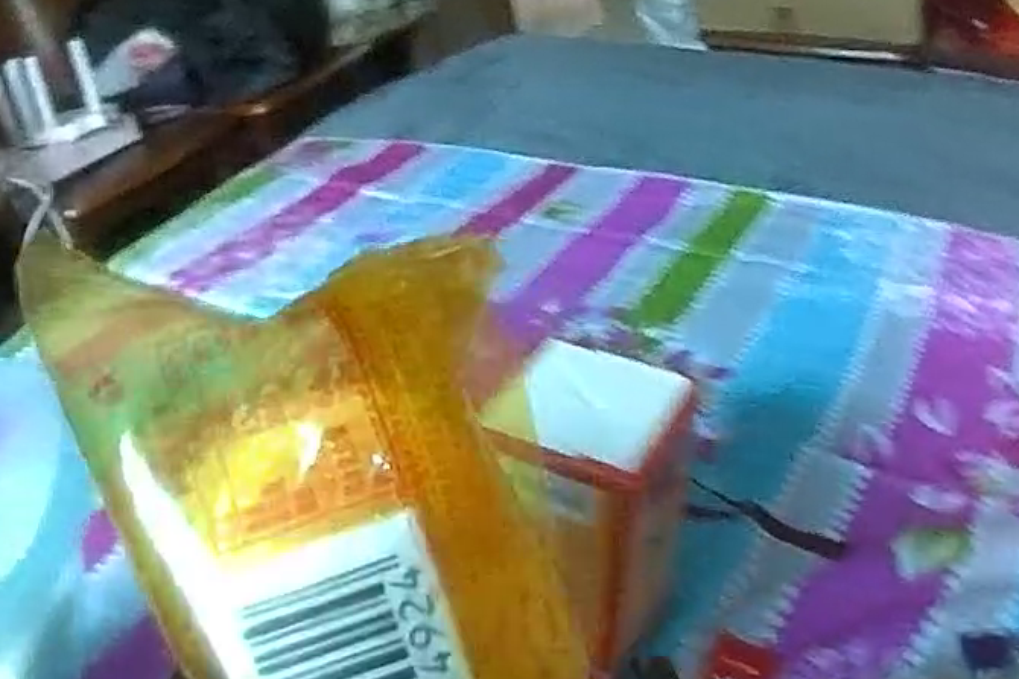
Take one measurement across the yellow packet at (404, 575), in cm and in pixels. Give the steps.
Real size ≈ 4.5 cm
Endpoints: (165, 634), (547, 541)
Size in pixels = sqrt((547 - 165)^2 + (634 - 541)^2) = 393 px
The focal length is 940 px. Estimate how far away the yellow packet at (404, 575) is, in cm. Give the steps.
Distance = focal length * real size / size in pixels = 940 * 4.5 / 393 = 10.8 cm
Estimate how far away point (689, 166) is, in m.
0.855
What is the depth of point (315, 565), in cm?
9.9
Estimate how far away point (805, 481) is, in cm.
49.0
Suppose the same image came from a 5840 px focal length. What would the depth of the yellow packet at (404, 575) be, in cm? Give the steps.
Distance = focal length * real size / size in pixels = 5840 * 4.5 / 393 = 66.9 cm
